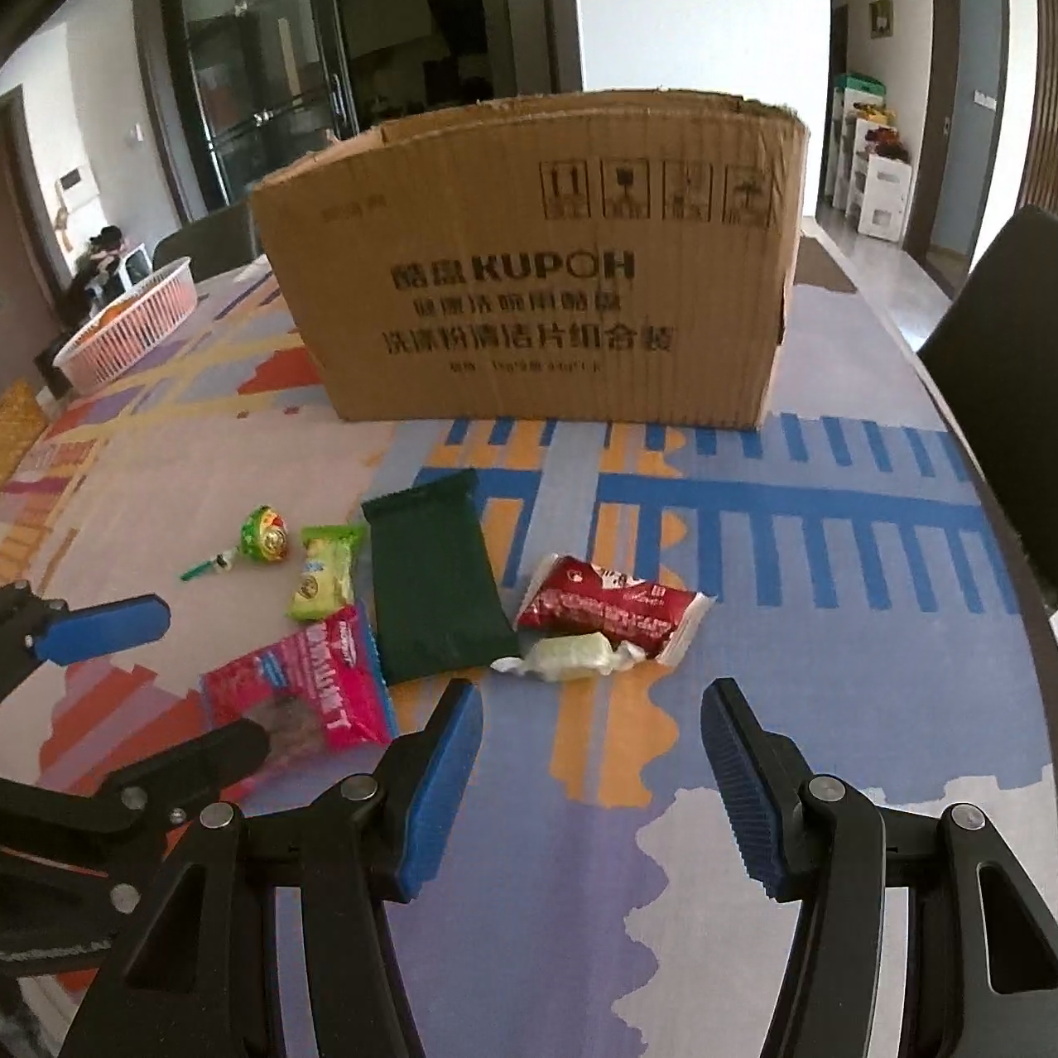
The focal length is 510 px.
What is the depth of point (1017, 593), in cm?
17.1
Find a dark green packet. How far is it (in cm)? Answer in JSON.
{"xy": [435, 589], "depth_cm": 18.2}
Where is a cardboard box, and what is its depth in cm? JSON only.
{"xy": [577, 256], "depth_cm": 17.1}
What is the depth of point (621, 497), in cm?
21.6
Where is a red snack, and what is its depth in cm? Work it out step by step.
Location: (573, 596)
Edge pixels: (607, 637), (624, 573)
Size in the image = sqrt((624 - 607)**2 + (637 - 573)**2) = 66 px
Real size ~ 2.2 cm
Depth = focal length * real size / size in the image = 510 * 2.2 / 66 = 17.0 cm
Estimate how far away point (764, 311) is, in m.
0.179
